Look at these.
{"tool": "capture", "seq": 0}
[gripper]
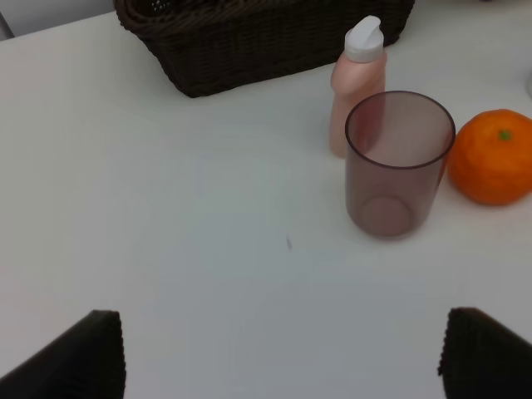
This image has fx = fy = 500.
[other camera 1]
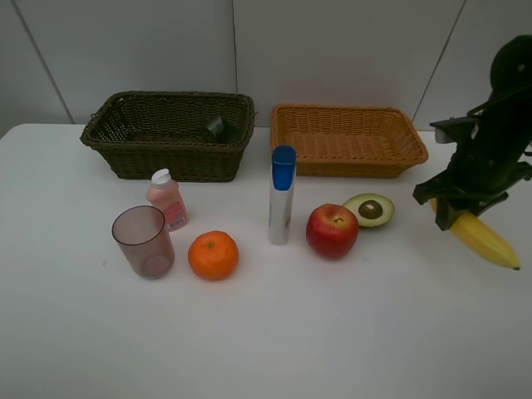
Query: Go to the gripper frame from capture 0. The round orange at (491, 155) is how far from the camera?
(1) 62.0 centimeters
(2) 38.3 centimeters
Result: 2
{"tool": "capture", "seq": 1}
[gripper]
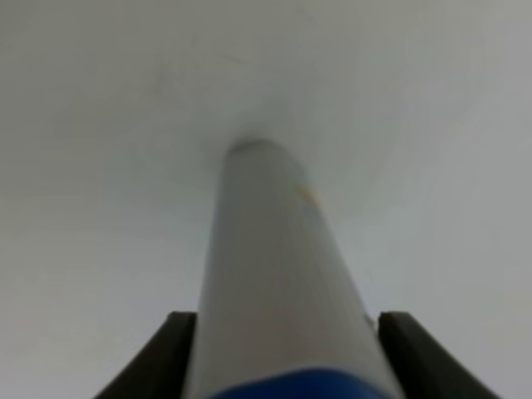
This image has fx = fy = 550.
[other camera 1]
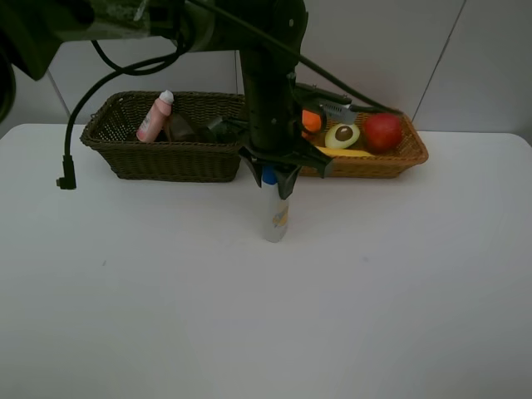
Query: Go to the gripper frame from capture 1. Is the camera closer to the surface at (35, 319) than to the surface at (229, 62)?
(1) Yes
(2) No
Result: 2
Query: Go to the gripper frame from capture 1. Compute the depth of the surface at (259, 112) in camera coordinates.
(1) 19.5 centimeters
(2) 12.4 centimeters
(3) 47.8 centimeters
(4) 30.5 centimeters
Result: 1
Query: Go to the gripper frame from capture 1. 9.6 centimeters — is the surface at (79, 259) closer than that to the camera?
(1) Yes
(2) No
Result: 2
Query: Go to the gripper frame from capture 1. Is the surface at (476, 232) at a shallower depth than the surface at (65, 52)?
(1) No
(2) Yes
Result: 1
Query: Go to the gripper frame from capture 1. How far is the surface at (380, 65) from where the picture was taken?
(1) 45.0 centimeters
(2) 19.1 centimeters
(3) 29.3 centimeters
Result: 2
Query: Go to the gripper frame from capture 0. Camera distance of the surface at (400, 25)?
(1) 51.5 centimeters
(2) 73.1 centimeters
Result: 1
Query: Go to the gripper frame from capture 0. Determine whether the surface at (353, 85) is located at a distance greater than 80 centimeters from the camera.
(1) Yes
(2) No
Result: 2
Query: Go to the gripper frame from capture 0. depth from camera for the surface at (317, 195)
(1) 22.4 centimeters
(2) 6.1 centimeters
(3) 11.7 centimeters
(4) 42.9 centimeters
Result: 4
